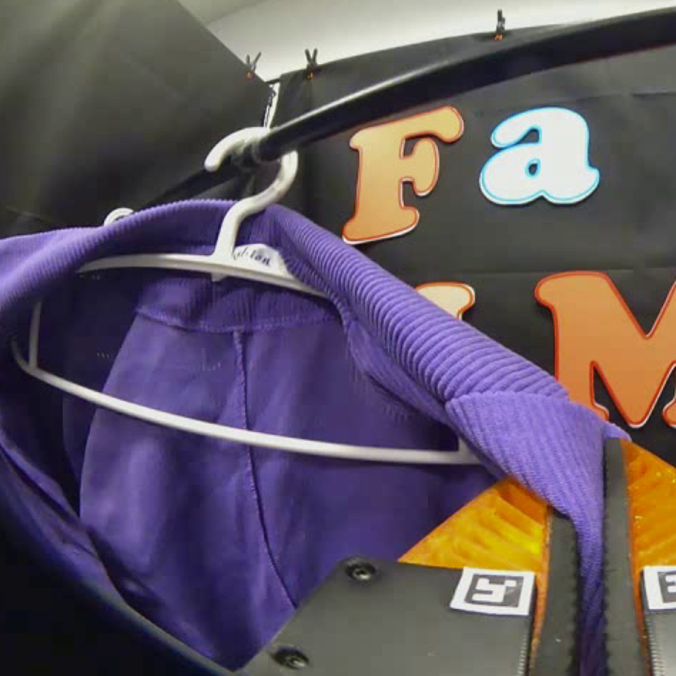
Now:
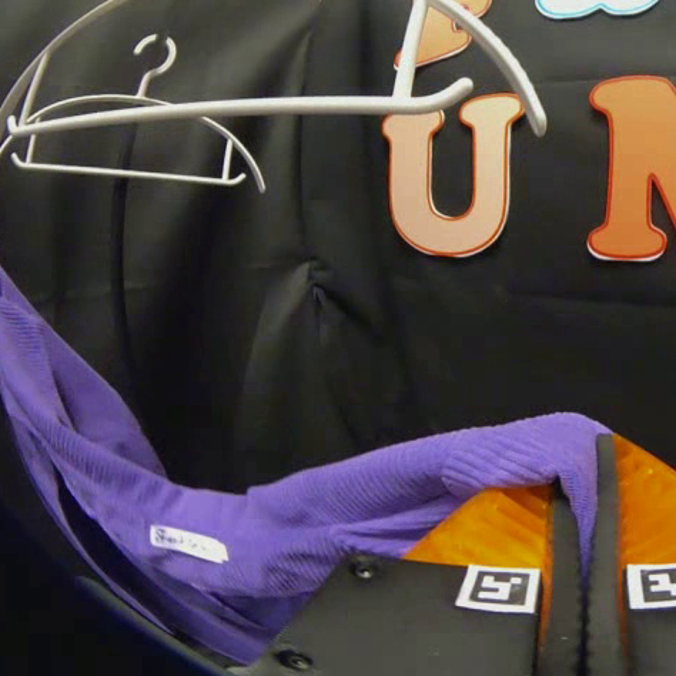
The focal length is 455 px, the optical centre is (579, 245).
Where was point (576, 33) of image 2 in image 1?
[520, 221]
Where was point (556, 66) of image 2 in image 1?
[502, 256]
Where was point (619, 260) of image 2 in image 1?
hidden
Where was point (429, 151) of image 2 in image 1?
hidden
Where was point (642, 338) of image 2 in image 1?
hidden
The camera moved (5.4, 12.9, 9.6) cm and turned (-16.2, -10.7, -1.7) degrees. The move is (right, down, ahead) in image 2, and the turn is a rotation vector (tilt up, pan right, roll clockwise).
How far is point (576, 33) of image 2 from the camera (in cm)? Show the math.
Match in image 1: (520, 221)
Lens distortion: too large to triangulate
Depth by eye ~ 73.3 cm
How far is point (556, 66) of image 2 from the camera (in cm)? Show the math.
Match in image 1: (502, 256)
Lens distortion: too large to triangulate
Depth by eye ~ 74.0 cm
